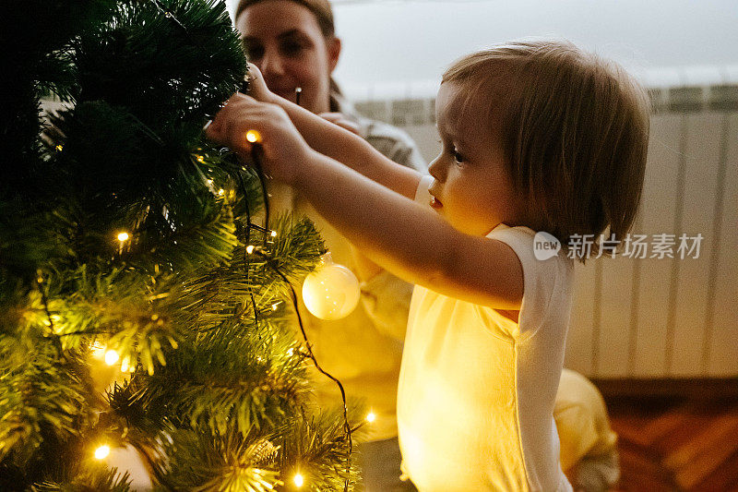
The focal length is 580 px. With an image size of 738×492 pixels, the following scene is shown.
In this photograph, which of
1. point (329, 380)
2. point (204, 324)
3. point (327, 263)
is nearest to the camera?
point (204, 324)

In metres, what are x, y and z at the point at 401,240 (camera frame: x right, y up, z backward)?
(0.03, 0.00, -0.46)

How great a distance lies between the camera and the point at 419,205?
489mm

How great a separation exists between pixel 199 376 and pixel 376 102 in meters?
1.06

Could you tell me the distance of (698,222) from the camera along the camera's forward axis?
1.38m

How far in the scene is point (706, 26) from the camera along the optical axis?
54.8 inches

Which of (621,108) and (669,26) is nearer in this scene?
(621,108)

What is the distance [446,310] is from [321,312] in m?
0.15

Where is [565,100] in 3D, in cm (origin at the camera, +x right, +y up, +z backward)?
(18, 13, -52)

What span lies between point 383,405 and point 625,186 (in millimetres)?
424

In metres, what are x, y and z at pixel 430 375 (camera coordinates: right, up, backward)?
(0.06, -0.14, -0.60)

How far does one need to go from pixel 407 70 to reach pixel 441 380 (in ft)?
3.48

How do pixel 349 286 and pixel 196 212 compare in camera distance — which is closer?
pixel 196 212

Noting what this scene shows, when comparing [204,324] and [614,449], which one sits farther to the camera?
[614,449]

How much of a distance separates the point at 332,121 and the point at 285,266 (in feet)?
0.77

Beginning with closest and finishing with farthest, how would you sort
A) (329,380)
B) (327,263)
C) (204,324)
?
(204,324)
(327,263)
(329,380)

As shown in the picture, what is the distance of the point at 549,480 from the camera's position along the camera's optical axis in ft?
1.88

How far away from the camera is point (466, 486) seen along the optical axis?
0.58 metres

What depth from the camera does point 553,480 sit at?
580 mm

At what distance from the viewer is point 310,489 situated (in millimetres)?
460

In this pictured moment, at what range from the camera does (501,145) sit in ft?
1.71

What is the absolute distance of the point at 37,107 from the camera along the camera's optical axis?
36cm

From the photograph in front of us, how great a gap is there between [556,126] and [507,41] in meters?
0.11
